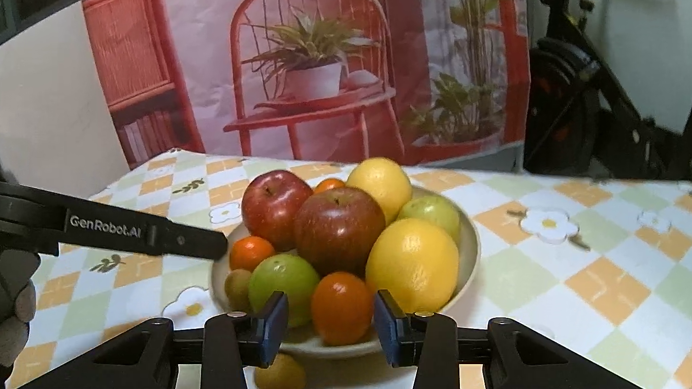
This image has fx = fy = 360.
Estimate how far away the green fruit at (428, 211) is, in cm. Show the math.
Physical span ≈ 4.1 cm
Endpoints: (407, 202), (460, 225)
Apparent span = √((460 - 407)² + (225 - 202)²) = 58 px
Distance = focal length · physical span / apparent span = 360 · 4.1 / 58 = 25.4 cm
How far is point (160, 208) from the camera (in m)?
0.421
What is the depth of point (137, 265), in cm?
31.7
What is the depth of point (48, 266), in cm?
33.9
